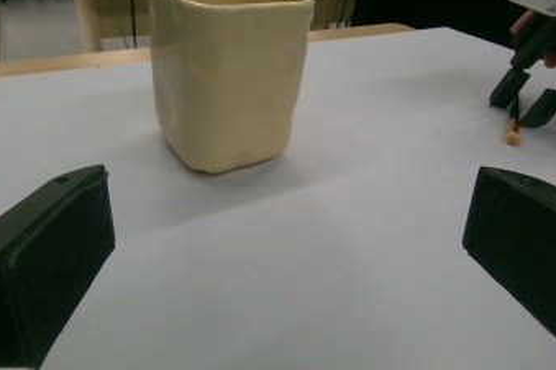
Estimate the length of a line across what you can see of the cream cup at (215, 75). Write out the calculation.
True span ≈ 10.0 cm
Edges: (153, 75), (302, 75)
Span in pixels = 302 - 153 = 149 px
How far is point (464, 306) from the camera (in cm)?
18.3
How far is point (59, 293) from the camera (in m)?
0.069
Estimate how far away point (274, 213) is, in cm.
22.5
